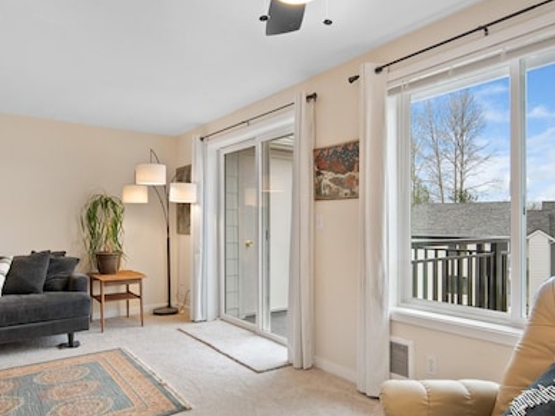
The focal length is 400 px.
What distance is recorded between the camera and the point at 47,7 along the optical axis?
94.7 inches

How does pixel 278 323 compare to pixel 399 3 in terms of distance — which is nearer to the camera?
pixel 399 3

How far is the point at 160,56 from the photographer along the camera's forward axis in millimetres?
3091

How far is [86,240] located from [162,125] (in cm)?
177

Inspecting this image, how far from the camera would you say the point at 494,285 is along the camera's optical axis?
2.40 metres

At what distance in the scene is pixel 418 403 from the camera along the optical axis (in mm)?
1526

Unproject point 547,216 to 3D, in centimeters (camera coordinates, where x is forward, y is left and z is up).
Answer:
(217, -149, -5)

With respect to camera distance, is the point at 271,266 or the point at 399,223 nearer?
the point at 399,223

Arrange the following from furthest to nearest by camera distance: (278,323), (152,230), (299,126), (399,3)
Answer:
1. (152,230)
2. (278,323)
3. (299,126)
4. (399,3)

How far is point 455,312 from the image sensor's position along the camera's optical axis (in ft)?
8.41

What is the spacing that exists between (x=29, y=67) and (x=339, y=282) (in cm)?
307

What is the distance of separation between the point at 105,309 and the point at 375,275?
3875 millimetres

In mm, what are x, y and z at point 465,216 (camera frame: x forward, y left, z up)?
(2561, -1223, -61)

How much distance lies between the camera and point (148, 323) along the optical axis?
481cm

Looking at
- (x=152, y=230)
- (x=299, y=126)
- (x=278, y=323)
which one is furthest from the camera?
(x=152, y=230)

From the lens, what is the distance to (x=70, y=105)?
14.2 feet

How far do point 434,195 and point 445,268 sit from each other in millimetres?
508

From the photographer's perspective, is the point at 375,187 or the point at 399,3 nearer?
the point at 399,3

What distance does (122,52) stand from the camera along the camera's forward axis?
3.02 m

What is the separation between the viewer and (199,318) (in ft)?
16.1

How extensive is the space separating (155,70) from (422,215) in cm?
244

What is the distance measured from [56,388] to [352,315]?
226cm

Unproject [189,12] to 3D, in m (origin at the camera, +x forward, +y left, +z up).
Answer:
(2.44, 0.52, 1.17)
